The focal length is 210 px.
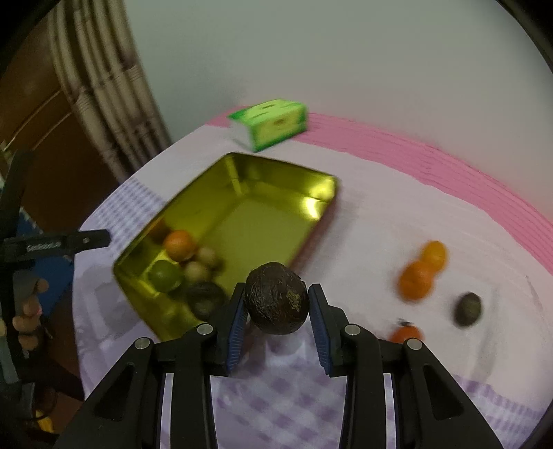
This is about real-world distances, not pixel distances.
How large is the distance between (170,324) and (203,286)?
66 mm

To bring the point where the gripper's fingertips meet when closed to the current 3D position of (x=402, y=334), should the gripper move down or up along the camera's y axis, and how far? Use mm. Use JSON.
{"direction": "down", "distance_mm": 46}

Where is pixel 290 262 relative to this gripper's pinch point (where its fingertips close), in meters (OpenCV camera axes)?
(0.010, -0.014, 0.043)

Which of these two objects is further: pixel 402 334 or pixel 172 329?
pixel 172 329

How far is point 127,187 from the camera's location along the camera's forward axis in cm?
39.3

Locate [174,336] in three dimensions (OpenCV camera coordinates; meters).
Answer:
(-0.106, 0.106, 0.183)

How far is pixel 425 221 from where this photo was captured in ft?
0.749

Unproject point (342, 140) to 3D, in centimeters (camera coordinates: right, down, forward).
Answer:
(12.6, -18.3, 37.1)

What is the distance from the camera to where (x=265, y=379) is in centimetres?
15.3

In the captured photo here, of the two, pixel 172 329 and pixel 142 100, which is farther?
pixel 142 100

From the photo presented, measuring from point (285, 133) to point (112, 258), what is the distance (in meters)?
0.383

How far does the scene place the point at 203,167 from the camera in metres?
0.370

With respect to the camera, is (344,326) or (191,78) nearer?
(344,326)

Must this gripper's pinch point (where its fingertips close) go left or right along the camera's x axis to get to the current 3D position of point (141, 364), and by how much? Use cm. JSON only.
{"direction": "left", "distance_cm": 4.8}

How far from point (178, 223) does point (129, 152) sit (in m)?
0.982

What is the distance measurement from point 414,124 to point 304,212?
32.1 cm

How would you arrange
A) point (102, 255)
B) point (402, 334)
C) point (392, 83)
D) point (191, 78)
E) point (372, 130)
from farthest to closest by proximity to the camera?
point (191, 78) > point (372, 130) > point (392, 83) > point (102, 255) > point (402, 334)

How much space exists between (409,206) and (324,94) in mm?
335

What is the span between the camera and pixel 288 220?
10.19 inches

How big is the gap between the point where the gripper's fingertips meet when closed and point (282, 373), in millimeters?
87

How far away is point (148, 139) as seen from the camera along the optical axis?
0.935m

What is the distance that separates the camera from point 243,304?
0.105m

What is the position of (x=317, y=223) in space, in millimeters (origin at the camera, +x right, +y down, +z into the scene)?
(38, -11, 198)

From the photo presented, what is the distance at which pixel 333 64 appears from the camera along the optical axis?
33.6 cm

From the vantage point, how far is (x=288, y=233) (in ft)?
0.808

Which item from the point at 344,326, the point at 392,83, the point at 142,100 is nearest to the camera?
the point at 344,326

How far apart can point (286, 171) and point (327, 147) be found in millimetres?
145
